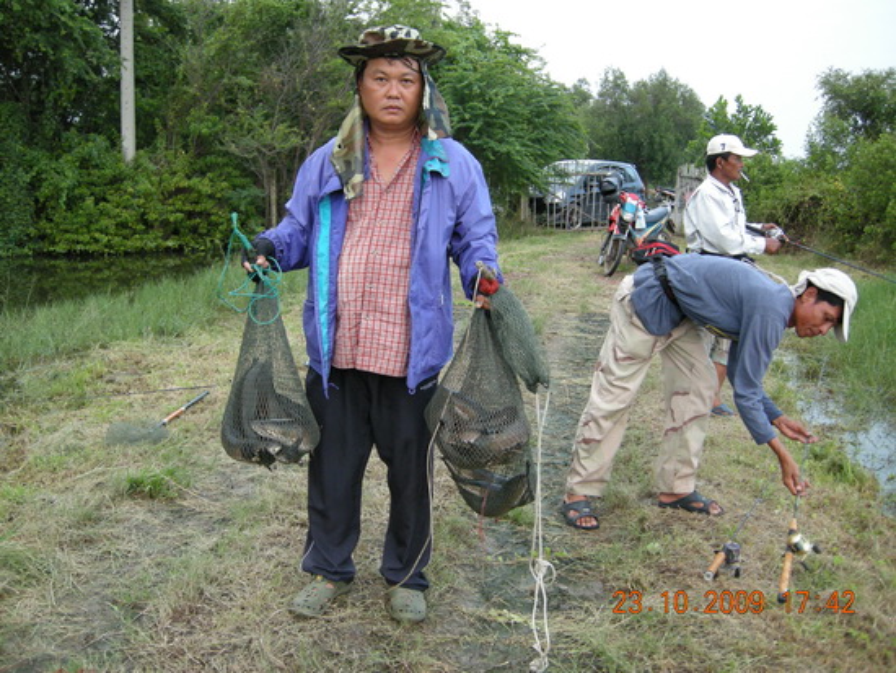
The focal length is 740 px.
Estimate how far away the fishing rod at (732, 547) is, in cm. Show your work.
Opposite edges: (761, 492), (705, 580)
Physical size ≈ 39.8 cm
Size in the image = √((761 − 705)² + (580 − 492)²) = 104 px
Distance = focal length × physical size ÷ size in the image = 740 × 39.8 ÷ 104 = 283.2 cm
